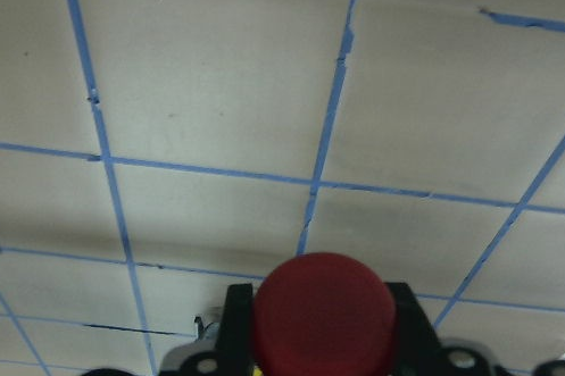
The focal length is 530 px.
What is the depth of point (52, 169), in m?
0.622
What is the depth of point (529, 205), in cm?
60.6
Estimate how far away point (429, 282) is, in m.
0.745
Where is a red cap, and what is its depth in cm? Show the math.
Pixel: (324, 312)
Opposite edges: (254, 324), (395, 324)
Apparent span = 395 - 254 = 141 px
True span ≈ 3.5 cm
Distance = focal length * true span / apparent span = 530 * 3.5 / 141 = 13.2 cm
